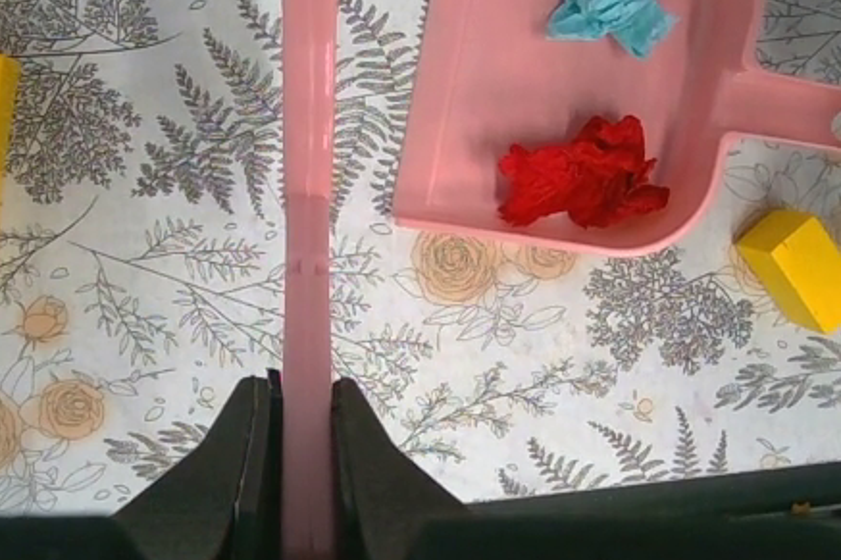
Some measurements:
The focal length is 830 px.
- sideways move needed to align with the pink dustpan at (x=497, y=43)? Report lengths in millimeters. Tell me briefly.
- About 76 mm to the right, I think.
- The pink brush at (x=306, y=99): how far in front of the fingers, along the direction the hand points? Report lengths in millimeters. Tell me briefly.
- About 18 mm.
- What forward advance puts the fingertips level with the pink dustpan at (x=497, y=43)? Report lengths in millimeters. Tell me briefly.
- Estimated 213 mm.
